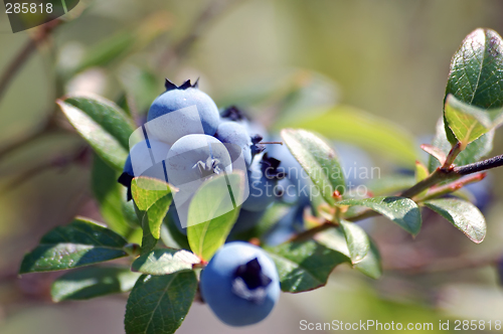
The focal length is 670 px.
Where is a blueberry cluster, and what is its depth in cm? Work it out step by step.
Location: (205, 159)
Edge pixels: (167, 80), (272, 308)
Apparent span = √((272 − 167)² + (308 − 80)²) = 251 px
Actual span ≈ 3.0 cm
Depth = focal length × actual span ÷ apparent span = 670 × 3.0 ÷ 251 = 8.0 cm
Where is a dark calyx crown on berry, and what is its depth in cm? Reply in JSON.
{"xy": [180, 87], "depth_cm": 8.1}
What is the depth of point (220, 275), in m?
0.080
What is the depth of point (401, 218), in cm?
7.7
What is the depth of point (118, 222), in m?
0.093
